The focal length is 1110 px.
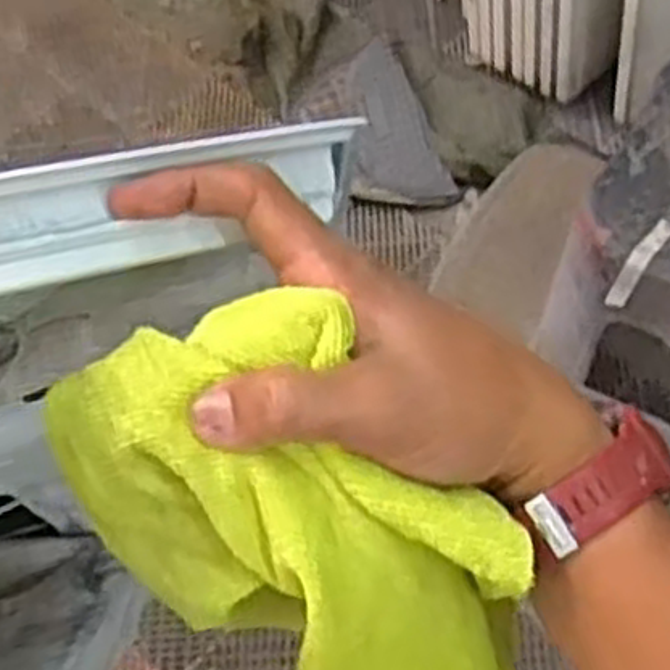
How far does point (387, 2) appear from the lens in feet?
7.176

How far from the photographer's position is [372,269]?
0.381 m

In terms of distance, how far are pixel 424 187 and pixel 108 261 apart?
1.573 metres

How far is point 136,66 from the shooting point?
2206 millimetres

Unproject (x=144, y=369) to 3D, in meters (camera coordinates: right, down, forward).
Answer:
(-0.060, 0.011, 0.357)

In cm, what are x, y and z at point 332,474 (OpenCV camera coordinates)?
(0.0, 4.4, 35.4)

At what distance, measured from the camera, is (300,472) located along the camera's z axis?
1.173ft

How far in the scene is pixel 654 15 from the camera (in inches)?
65.02

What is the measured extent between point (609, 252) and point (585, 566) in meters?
0.801

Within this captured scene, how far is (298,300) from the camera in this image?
35.8 centimetres

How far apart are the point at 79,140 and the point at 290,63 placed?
41.8 centimetres

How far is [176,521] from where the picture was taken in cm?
37.7

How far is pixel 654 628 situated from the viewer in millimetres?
358

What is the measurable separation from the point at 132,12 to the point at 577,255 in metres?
1.417

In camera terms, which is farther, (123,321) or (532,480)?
(123,321)

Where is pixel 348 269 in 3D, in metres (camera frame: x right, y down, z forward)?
(0.005, -0.022, 0.377)

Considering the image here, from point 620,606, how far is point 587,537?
0.026 metres

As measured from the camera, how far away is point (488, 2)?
6.038 feet

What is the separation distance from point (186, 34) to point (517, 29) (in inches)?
28.09
